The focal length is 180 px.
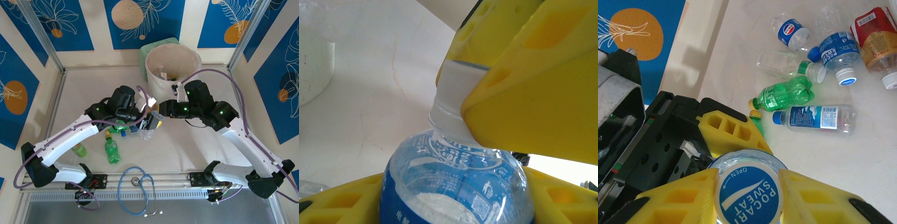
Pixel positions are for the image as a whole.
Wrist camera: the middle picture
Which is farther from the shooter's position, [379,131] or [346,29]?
[346,29]

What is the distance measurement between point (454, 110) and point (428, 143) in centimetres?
2.0

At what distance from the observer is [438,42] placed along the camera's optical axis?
21.31 inches

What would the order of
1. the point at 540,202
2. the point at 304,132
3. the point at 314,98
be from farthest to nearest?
the point at 314,98 → the point at 304,132 → the point at 540,202

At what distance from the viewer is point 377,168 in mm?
329

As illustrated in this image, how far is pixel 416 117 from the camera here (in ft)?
1.334

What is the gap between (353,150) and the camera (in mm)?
324

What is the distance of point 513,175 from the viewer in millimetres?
76

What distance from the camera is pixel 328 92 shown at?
1.129ft

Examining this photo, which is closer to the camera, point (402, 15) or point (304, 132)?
point (304, 132)

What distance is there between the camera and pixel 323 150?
303 mm

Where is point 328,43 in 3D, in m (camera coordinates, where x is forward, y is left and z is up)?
(0.264, 0.175, 0.100)

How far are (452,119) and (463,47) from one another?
0.034 meters

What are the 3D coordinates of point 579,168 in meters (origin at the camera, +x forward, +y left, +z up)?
(0.593, -0.427, -0.188)

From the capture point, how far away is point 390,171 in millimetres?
72

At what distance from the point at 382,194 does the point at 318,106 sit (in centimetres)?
33.5

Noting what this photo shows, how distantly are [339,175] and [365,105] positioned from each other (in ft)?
0.447
